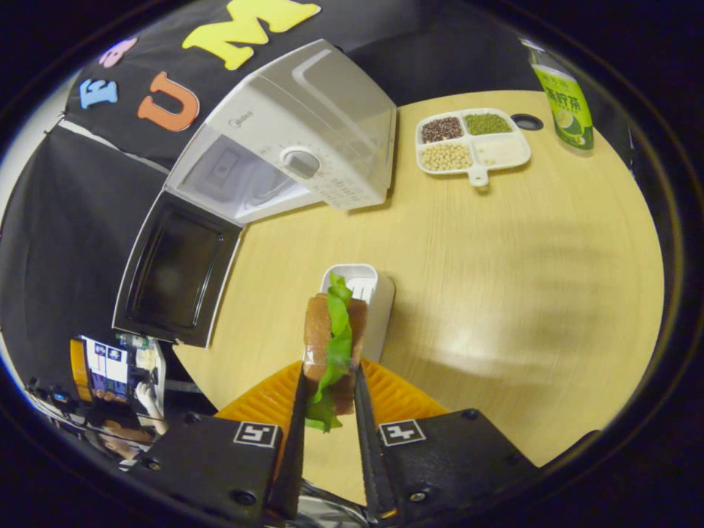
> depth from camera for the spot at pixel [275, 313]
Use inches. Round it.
15 in.
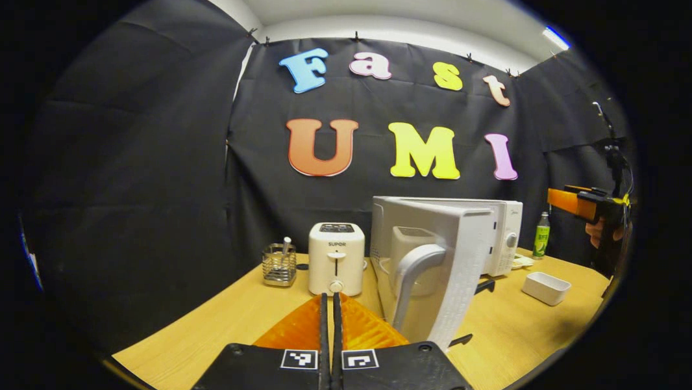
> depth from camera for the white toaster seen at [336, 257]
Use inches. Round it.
15 in.
